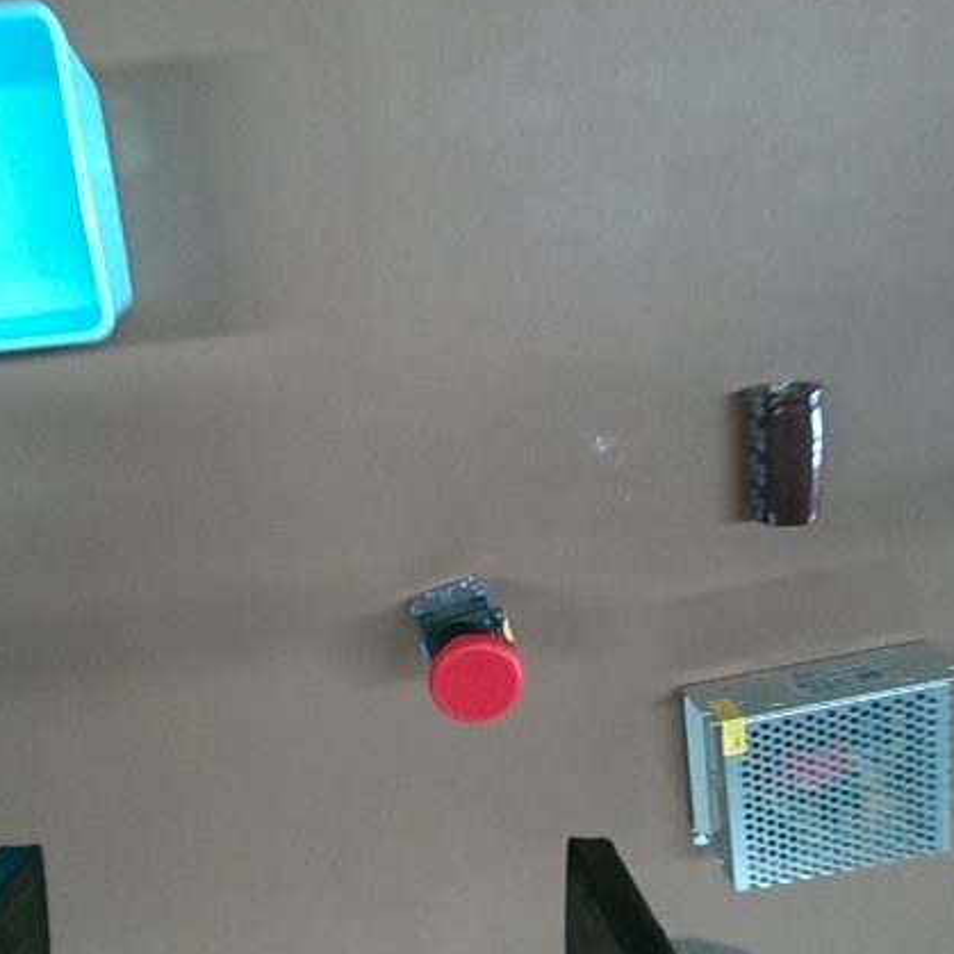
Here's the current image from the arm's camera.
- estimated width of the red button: 0.04 metres
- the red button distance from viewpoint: 0.35 metres
